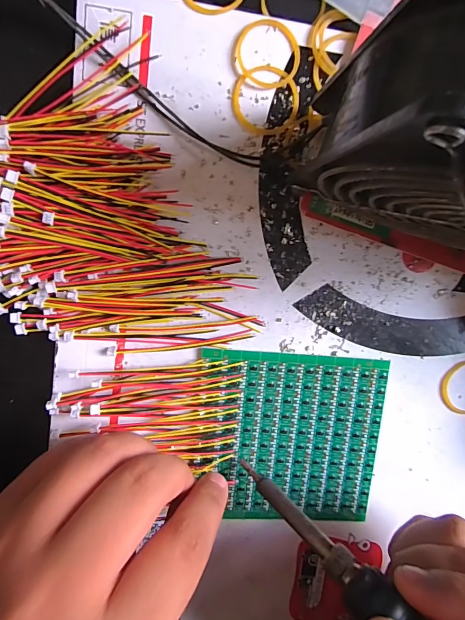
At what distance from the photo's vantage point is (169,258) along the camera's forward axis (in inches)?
7.08

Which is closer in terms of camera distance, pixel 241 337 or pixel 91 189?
pixel 91 189

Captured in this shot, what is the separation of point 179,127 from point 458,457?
235 mm

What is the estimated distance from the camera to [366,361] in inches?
7.81

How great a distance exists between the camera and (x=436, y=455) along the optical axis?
8.39 inches

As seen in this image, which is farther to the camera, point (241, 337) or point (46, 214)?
point (241, 337)

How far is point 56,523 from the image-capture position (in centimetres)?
12.5

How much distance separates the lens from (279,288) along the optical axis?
0.192 m

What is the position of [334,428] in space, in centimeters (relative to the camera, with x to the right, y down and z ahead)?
(5.5, 6.4, 20.2)

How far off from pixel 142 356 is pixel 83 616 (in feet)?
0.340

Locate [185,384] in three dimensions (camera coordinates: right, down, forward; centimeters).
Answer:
(-2.4, 3.8, 18.9)

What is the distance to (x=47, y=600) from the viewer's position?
11.1 centimetres

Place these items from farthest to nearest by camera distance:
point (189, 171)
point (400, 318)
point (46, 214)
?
point (400, 318) → point (189, 171) → point (46, 214)

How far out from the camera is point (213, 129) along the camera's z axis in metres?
0.177

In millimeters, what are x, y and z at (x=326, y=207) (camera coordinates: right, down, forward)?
(47, -51, 187)

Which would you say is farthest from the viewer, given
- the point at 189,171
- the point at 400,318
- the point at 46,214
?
the point at 400,318

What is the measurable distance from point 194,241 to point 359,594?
163 millimetres

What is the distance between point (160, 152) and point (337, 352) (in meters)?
0.134

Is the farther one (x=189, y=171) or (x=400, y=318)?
(x=400, y=318)

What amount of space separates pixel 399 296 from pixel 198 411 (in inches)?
4.81

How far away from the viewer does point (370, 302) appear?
0.199 m

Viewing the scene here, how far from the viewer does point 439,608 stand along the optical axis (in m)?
0.129

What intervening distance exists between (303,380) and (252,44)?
0.538ft
